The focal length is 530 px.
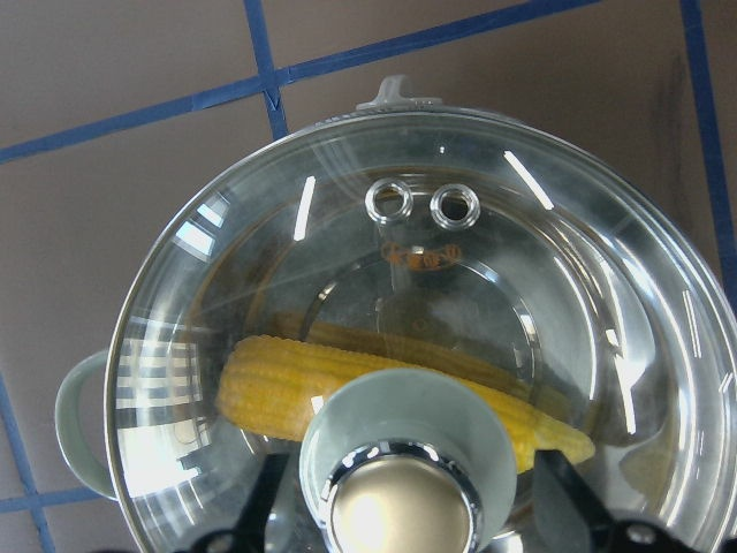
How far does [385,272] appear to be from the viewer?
252 mm

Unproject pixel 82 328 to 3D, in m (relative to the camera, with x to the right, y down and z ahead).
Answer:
(-0.198, 0.038, 0.358)

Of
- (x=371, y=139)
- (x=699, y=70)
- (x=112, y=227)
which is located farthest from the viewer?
(x=112, y=227)

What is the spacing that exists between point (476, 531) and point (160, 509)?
0.479ft

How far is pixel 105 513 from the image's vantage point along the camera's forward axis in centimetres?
37.5

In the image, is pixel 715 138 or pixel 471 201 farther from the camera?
pixel 715 138

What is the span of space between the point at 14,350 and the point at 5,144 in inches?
5.50

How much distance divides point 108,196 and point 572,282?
28.7 cm

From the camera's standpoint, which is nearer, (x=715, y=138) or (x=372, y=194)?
(x=372, y=194)

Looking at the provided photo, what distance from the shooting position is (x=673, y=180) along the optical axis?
303 millimetres

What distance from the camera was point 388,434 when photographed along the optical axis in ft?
0.47

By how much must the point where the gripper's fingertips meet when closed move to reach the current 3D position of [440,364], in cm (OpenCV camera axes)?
(2.1, -1.5, 10.0)

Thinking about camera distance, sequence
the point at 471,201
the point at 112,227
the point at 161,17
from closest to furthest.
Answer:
the point at 471,201 < the point at 161,17 < the point at 112,227

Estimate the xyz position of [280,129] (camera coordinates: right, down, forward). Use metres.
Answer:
(-0.058, -0.088, 0.326)

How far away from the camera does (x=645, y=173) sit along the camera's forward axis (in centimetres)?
30.4

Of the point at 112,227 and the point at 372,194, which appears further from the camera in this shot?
the point at 112,227

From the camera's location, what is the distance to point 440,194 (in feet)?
0.69

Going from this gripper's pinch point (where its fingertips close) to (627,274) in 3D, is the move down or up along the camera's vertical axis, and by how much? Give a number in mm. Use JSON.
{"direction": "up", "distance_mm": 59}

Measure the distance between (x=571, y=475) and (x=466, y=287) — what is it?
0.418 ft

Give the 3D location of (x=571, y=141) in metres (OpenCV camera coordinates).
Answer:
(0.113, -0.076, 0.307)

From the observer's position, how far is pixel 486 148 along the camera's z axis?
0.625 feet

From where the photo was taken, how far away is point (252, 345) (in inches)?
9.82

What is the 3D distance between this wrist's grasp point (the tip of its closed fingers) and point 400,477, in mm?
26

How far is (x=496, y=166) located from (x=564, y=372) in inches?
4.25

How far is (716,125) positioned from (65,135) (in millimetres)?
394

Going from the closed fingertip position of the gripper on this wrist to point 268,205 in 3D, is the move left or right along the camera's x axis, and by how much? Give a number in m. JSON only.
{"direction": "left", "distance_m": 0.052}

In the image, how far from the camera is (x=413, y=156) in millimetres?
198
